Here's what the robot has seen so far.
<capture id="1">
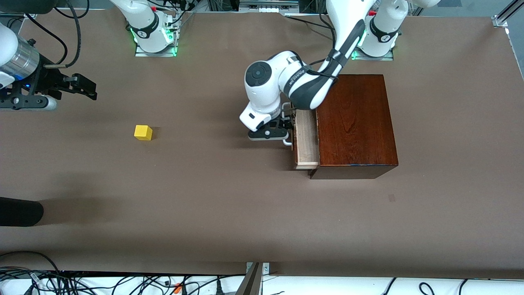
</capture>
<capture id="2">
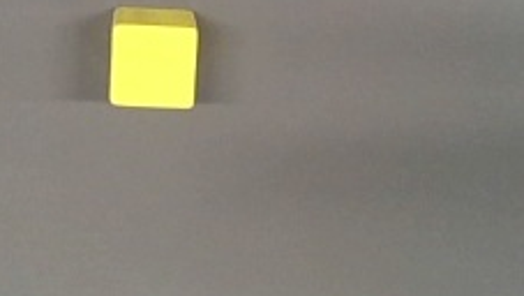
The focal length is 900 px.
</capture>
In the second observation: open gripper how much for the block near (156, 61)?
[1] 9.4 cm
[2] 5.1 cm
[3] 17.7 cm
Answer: 2
